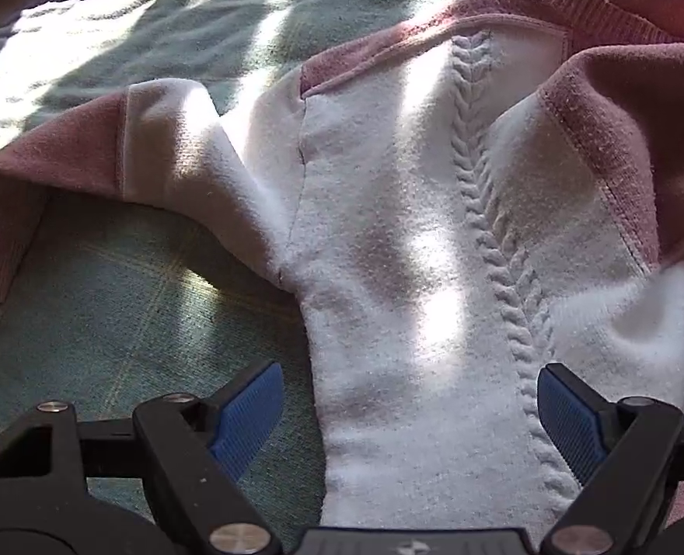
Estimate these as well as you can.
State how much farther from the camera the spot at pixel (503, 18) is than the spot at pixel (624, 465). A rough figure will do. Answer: 22 centimetres.
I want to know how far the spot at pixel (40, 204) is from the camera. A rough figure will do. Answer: 41 centimetres.
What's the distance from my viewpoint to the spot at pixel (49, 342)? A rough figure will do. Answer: 37 centimetres.
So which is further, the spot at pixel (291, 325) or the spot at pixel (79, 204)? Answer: The spot at pixel (79, 204).
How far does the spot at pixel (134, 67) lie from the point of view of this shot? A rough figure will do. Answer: 48 centimetres.
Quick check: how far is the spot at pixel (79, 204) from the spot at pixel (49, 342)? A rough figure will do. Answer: 11 centimetres.
